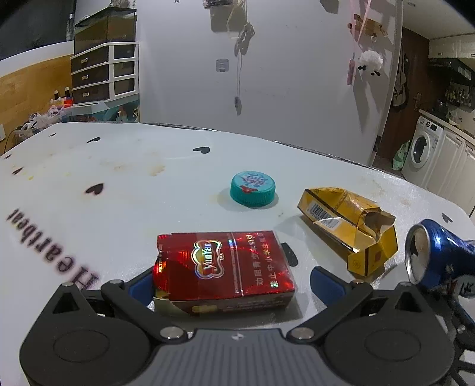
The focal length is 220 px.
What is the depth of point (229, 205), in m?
0.230
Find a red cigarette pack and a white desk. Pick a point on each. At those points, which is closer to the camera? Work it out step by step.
Red cigarette pack: at (224, 268), depth ≈ 13.1 cm
White desk: at (118, 207), depth ≈ 21.5 cm
Depths: 13.1 < 21.5
Closer to the camera: red cigarette pack
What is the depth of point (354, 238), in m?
0.165
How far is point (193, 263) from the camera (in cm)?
13.1
